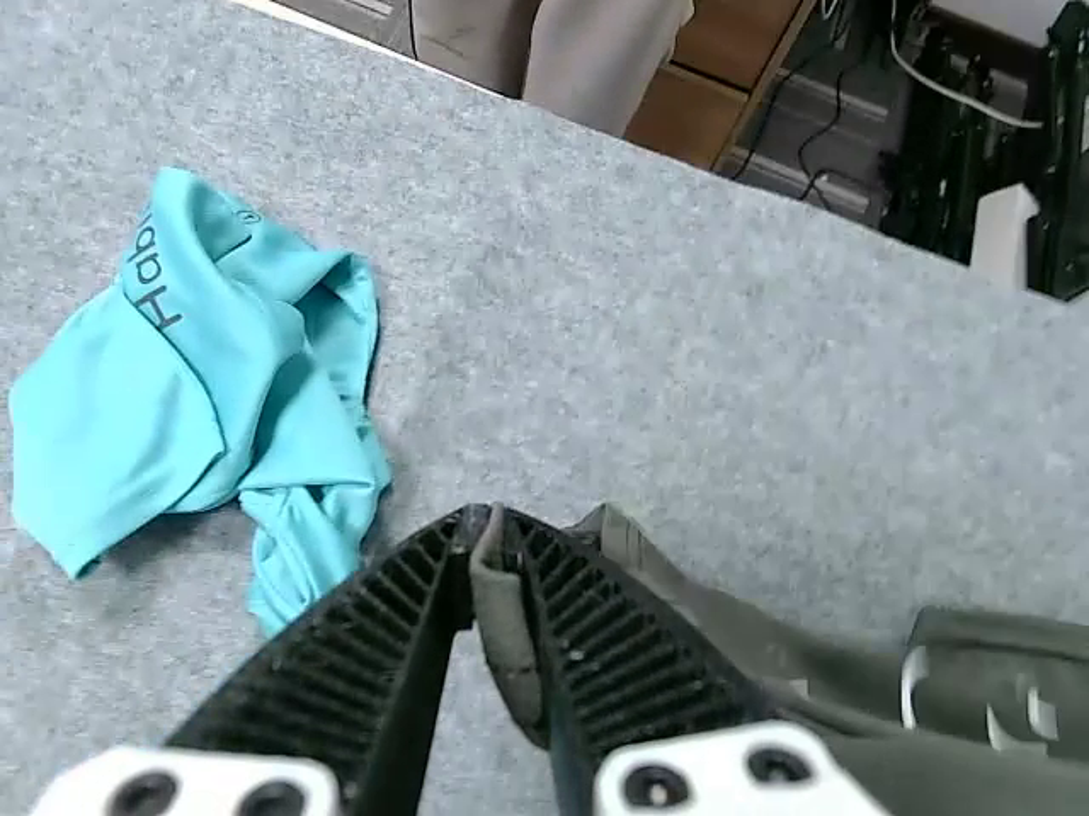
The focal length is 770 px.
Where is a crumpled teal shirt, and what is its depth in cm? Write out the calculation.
Pixel: (188, 410)
Opposite edges: (54, 336), (381, 498)
Size in pixels = sqrt((381 - 54)^2 + (498 - 336)^2) = 365 px
Physical size ≈ 17.2 cm
Depth = focal length * physical size / size in pixels = 770 * 17.2 / 365 = 36.3 cm
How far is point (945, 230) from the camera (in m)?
1.13
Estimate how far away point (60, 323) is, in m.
0.40
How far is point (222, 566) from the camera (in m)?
0.36
